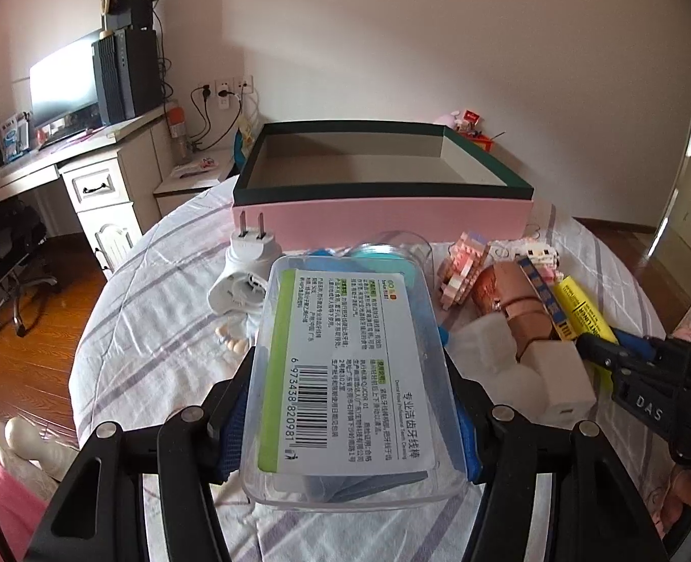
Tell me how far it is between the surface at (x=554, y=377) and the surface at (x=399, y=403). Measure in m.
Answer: 0.128 meters.
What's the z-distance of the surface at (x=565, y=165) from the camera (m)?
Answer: 1.449 meters.
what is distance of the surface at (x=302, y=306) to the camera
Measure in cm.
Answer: 10.1 centimeters.
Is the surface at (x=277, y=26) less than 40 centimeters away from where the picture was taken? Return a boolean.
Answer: False
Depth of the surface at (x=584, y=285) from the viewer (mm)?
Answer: 230 millimeters.
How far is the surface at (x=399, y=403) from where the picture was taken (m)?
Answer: 0.079 meters.
